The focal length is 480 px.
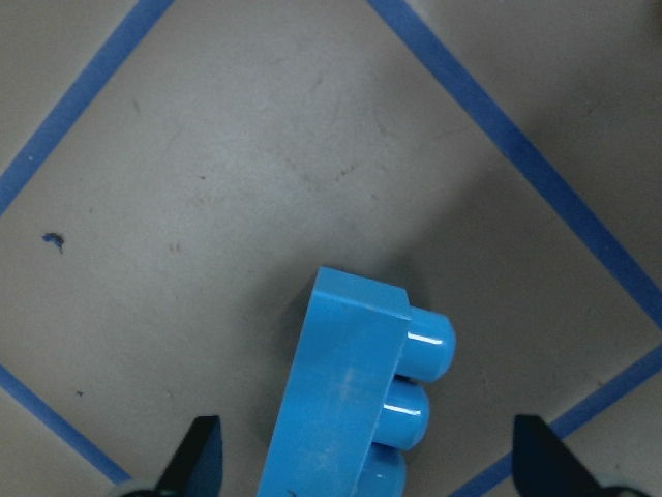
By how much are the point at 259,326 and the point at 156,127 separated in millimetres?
92

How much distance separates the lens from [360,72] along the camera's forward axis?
0.586 ft

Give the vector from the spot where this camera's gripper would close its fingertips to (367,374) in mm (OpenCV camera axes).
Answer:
(0, -12, 17)

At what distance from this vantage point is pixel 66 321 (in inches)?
8.45

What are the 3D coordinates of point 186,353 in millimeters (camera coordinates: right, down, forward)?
(-66, 46, 214)

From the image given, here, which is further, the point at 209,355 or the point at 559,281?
the point at 209,355

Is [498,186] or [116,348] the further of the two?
[116,348]

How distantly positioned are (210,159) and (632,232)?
0.167 meters

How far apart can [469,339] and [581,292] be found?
0.048 m

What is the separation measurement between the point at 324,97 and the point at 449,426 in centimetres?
15.0

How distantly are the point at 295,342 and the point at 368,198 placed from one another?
71 mm

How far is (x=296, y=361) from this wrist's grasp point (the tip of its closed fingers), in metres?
0.036

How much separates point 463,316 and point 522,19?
0.114m

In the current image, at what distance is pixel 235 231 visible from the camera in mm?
198

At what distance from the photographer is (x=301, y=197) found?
0.631 feet

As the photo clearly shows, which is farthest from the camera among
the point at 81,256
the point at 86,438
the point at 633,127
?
the point at 86,438

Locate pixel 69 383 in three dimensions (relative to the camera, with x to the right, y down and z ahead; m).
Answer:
(-0.123, 0.062, 0.223)

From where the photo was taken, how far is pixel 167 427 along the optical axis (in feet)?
0.738

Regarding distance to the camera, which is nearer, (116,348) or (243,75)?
(243,75)

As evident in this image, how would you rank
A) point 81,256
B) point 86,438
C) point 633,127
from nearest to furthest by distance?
point 633,127 < point 81,256 < point 86,438

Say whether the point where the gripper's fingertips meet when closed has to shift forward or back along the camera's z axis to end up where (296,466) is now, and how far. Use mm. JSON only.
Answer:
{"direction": "forward", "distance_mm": 29}

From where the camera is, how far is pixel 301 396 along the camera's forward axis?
0.181 meters

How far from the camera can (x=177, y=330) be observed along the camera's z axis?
21.2cm

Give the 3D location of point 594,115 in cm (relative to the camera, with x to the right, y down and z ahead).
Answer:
(9.6, -5.0, 17.6)

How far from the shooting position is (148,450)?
0.229 m

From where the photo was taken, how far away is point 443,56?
0.175 meters

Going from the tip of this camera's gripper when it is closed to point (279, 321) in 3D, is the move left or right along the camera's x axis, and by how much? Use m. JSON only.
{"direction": "left", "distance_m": 0.036}
